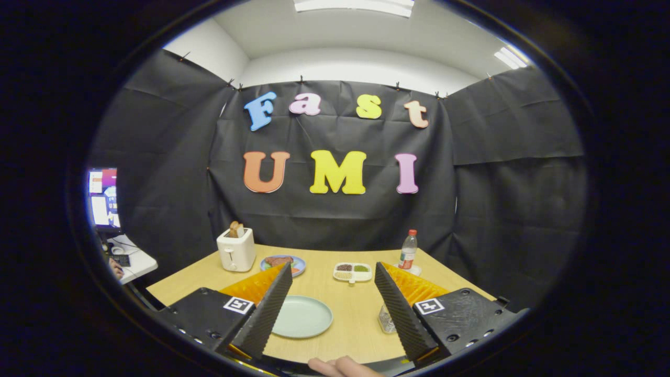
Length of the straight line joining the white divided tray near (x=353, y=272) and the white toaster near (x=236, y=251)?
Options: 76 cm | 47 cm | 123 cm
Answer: 47 cm
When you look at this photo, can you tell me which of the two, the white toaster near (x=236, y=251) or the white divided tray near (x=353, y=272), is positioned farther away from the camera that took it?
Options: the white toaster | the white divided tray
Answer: the white divided tray
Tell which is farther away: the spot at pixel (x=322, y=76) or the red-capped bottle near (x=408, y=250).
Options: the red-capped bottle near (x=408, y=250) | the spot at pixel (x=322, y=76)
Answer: the spot at pixel (x=322, y=76)
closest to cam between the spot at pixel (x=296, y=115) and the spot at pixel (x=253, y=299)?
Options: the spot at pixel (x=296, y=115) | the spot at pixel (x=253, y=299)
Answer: the spot at pixel (x=253, y=299)
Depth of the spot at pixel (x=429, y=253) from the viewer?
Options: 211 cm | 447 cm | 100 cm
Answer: 100 cm
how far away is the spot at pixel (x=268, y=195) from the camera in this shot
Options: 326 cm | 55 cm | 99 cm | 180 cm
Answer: 99 cm
